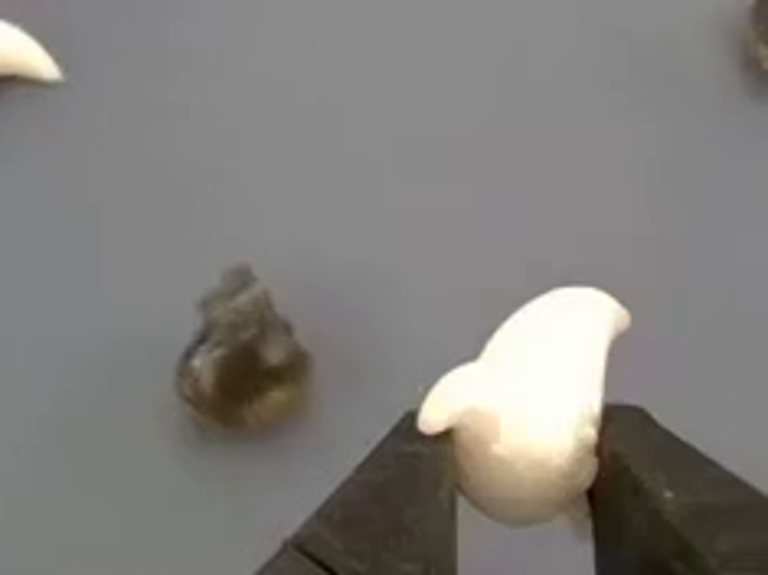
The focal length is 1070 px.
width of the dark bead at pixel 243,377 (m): 0.020
